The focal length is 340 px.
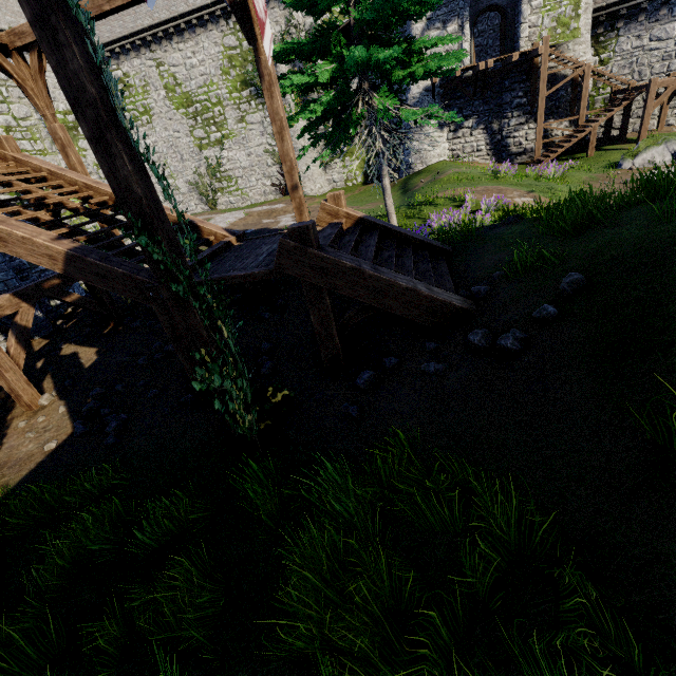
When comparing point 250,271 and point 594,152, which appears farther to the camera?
point 594,152

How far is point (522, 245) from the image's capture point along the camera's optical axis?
6047 mm

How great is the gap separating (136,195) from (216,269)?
112 inches

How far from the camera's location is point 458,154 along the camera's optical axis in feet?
79.0

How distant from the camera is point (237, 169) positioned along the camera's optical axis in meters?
30.0

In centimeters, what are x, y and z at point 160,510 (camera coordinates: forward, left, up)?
(468, 246, -239)

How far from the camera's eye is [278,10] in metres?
24.0

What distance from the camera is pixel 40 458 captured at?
21.5ft

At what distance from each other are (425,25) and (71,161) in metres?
22.6

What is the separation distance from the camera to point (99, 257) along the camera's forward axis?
19.2 ft

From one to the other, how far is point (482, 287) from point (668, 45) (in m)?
29.3

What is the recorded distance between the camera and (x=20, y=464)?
257 inches

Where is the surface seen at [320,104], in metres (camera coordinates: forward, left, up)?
(8.70, 0.45, 6.02)

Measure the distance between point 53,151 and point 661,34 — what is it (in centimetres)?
3482

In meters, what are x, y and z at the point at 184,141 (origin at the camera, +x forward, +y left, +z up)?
(29.53, 13.43, 17.21)

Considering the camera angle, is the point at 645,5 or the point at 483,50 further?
the point at 483,50

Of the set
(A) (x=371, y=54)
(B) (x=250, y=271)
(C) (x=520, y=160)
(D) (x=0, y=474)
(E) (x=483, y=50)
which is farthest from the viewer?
(E) (x=483, y=50)

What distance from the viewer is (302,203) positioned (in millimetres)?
8930

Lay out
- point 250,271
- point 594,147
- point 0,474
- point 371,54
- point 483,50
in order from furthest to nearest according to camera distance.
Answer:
point 483,50, point 594,147, point 371,54, point 0,474, point 250,271

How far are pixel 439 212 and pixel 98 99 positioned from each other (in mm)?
12499

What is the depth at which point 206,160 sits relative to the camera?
98.0 ft

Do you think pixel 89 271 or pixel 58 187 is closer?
pixel 89 271

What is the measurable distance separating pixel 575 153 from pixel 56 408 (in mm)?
28810
